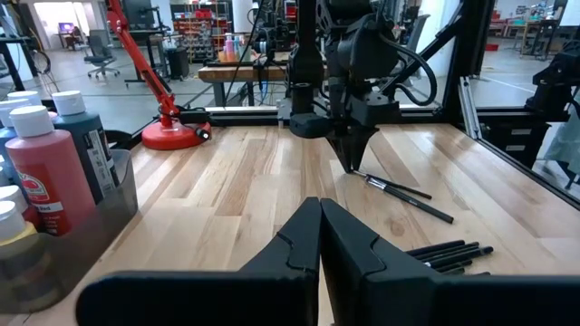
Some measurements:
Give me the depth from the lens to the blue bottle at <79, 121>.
Around 332 millimeters

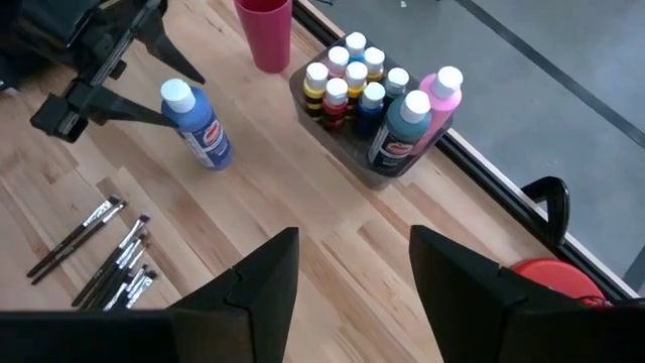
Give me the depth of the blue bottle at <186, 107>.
Around 334 millimeters

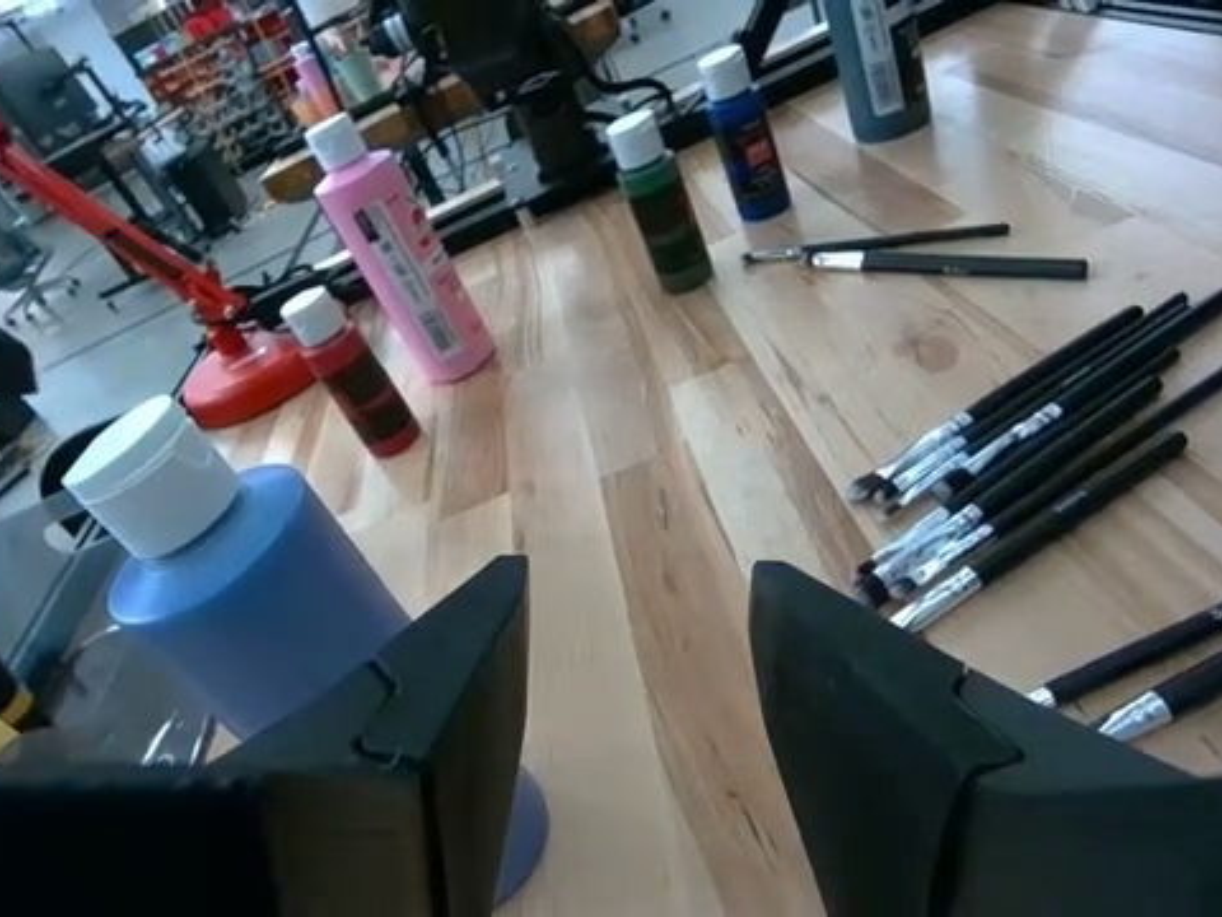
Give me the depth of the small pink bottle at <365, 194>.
Around 451 millimeters

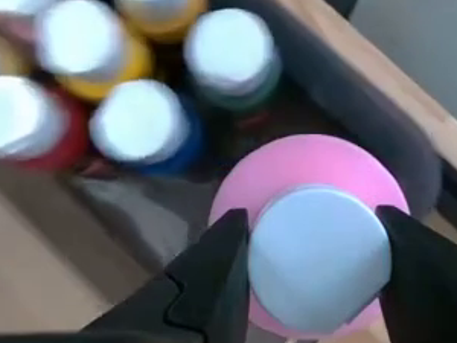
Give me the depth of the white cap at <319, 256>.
Around 91 millimeters

